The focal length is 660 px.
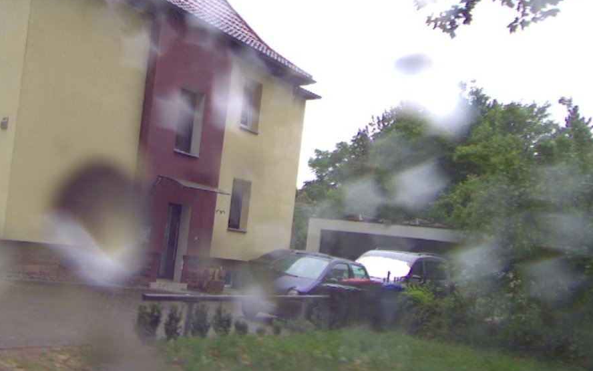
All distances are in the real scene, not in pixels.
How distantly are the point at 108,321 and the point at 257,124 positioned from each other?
40.0 feet

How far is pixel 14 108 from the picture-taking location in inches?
521

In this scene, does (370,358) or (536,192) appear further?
(536,192)

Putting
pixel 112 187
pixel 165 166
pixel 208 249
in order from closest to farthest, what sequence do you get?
pixel 112 187
pixel 165 166
pixel 208 249

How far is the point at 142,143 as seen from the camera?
16.1 metres

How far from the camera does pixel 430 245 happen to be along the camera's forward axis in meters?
21.9

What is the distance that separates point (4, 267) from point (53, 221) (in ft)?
4.90

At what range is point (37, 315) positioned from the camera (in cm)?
900

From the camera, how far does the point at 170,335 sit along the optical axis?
8.25 meters

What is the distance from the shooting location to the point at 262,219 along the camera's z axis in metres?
21.2

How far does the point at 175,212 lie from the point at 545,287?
9565mm

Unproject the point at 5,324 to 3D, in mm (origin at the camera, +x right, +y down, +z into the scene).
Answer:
(-3653, 1672, 7743)

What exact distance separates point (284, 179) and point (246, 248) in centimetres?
376

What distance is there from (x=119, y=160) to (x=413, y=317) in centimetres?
762

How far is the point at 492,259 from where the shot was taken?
1248cm

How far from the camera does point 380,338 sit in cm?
1071

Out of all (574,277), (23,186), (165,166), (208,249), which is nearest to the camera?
(574,277)

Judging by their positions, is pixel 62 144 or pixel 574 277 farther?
pixel 62 144

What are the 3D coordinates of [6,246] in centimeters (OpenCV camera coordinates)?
(-611, 123, 1310)

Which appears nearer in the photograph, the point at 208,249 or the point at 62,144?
the point at 62,144

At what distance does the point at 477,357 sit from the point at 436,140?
110 feet

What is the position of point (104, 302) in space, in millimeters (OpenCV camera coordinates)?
(-3562, 2087, 11771)

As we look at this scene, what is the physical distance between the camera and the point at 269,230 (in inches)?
851
